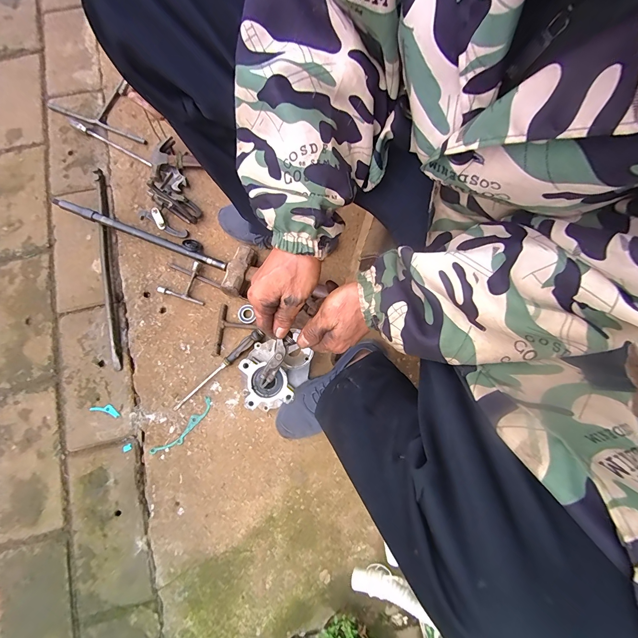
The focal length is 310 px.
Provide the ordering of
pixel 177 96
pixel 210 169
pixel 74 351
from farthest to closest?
pixel 74 351 → pixel 210 169 → pixel 177 96

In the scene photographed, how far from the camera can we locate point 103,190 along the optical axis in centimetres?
80.9

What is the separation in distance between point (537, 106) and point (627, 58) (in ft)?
0.121

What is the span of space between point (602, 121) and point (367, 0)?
0.184 m

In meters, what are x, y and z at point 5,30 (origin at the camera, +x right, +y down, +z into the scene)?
(-1.051, -0.966, 1.051)

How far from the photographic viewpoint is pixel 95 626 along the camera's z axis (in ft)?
1.931

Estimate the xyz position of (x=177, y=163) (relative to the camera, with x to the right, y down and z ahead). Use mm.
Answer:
(-361, -400, 803)

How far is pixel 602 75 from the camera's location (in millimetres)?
141

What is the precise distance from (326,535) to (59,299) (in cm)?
79.2

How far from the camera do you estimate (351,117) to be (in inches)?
12.06

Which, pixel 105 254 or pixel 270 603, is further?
pixel 105 254

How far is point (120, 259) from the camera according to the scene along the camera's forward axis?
0.750 meters

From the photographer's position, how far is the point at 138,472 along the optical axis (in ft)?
2.125

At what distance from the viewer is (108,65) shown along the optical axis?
0.939 metres

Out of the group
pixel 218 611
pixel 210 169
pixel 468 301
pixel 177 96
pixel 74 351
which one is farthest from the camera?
pixel 74 351

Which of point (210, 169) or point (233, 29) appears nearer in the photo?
point (233, 29)

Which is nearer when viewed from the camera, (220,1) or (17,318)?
(220,1)

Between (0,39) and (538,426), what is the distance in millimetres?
1767

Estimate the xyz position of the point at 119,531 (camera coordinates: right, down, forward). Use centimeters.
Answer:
(-39.3, 41.9, 61.6)

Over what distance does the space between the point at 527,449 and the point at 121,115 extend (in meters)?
1.167

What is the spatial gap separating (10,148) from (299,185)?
109.5 centimetres

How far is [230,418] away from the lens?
2.192 feet

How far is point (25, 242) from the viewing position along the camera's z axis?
78.6 centimetres
